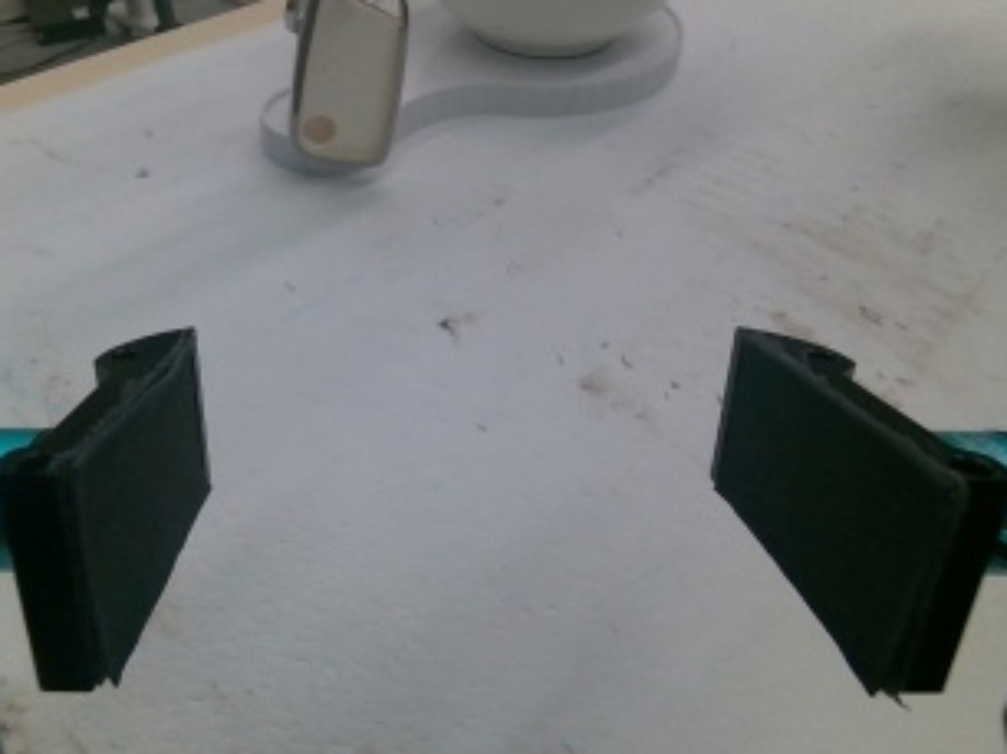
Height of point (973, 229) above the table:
0 mm
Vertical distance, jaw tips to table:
79 mm
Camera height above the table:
166 mm
